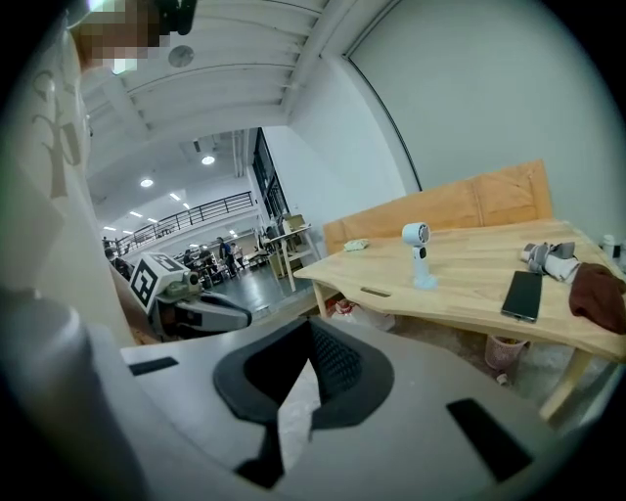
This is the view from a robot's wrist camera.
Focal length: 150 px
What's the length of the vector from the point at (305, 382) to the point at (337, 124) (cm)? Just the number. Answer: 222.8
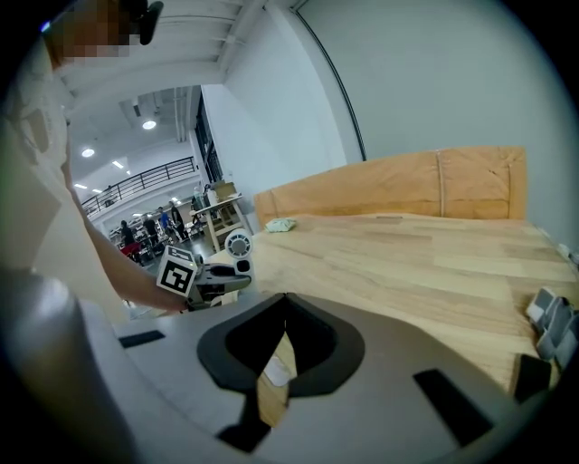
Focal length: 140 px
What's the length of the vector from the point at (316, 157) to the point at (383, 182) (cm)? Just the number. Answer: 45.3
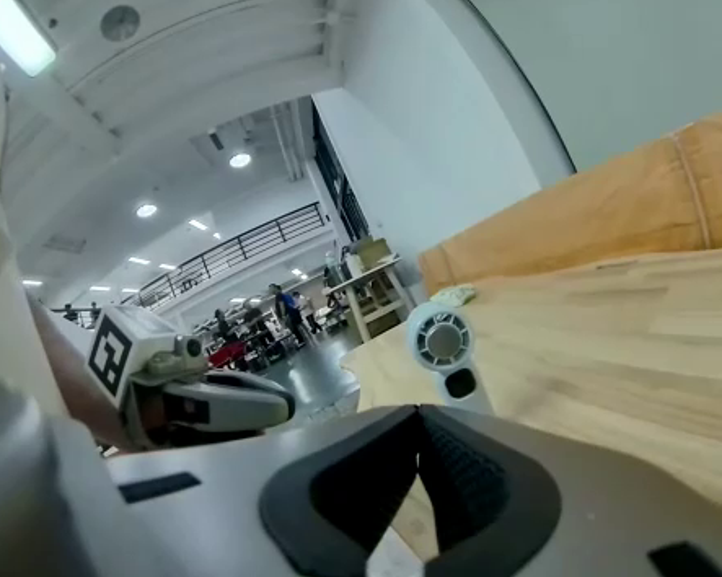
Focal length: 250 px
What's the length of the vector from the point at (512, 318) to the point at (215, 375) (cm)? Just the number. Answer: 57.0
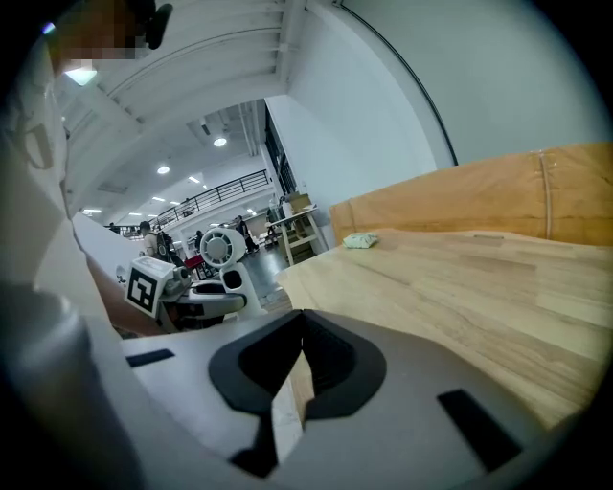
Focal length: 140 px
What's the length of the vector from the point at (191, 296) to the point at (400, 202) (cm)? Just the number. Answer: 93.8
